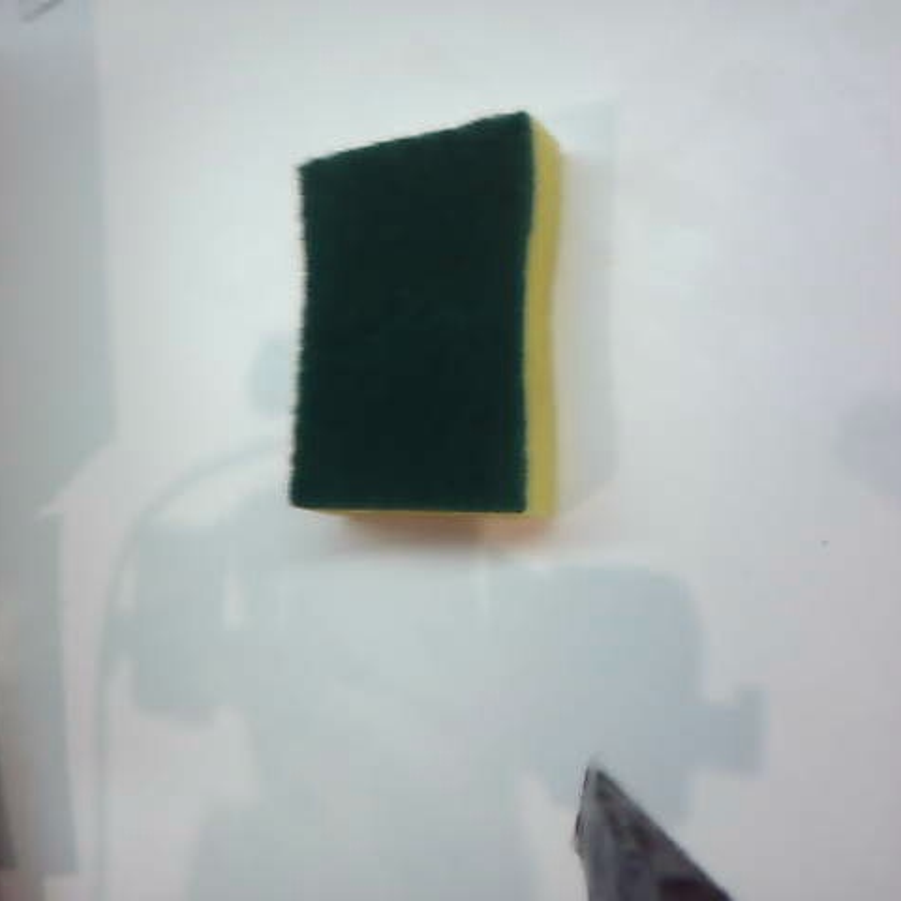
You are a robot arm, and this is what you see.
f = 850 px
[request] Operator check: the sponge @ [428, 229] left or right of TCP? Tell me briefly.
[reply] Relative to the end effector, the sponge @ [428, 229] falls on the right.
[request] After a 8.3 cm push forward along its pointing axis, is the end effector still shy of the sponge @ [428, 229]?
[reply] yes
